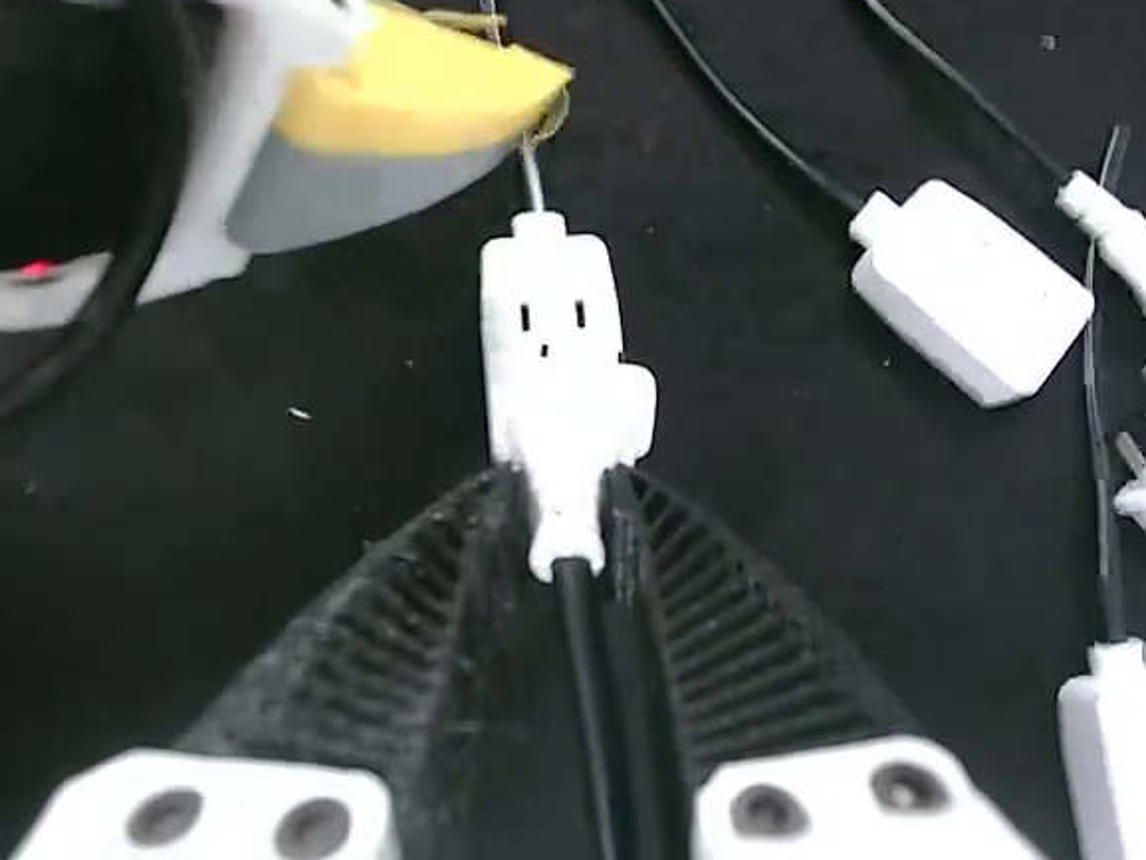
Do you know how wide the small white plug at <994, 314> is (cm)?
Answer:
approx. 3.4 centimeters
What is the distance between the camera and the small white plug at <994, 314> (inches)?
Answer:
approx. 8.1 inches
